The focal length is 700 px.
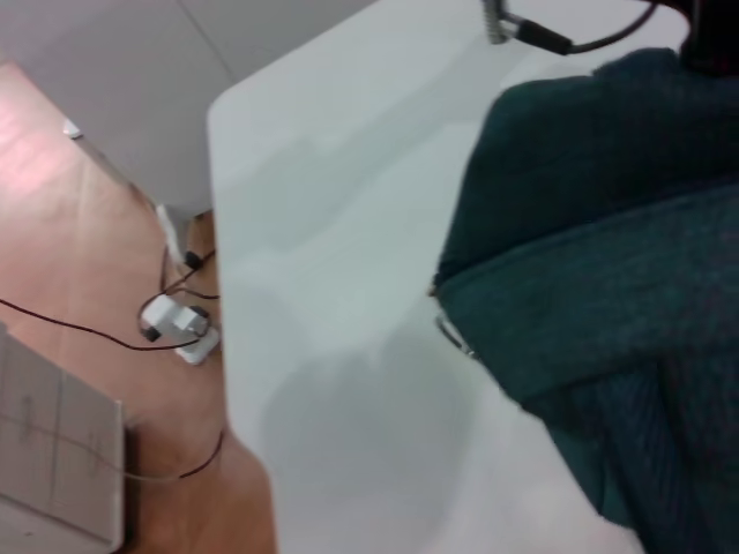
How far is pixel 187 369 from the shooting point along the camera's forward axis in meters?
1.570

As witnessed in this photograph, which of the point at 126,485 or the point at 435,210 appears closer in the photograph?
the point at 435,210

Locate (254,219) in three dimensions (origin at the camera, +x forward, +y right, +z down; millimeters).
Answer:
(542, -95, -46)

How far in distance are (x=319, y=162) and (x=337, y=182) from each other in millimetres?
36

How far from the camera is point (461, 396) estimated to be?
1.235ft

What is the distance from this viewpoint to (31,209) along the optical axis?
7.007 feet

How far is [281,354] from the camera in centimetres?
44.7

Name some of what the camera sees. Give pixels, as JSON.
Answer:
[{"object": "blue bag", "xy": [601, 290]}]

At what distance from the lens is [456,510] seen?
34.0 centimetres

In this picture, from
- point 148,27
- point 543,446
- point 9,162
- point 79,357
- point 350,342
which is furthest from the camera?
point 9,162

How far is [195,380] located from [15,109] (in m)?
1.629

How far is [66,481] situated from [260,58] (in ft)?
2.769

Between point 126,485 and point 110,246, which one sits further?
point 110,246

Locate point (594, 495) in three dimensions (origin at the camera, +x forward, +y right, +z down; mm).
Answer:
(272, 84, 83)

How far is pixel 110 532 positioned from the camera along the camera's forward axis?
1298mm

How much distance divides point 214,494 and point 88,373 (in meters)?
0.543

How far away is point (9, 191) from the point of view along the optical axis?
2261mm

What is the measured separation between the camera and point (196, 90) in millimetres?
1373
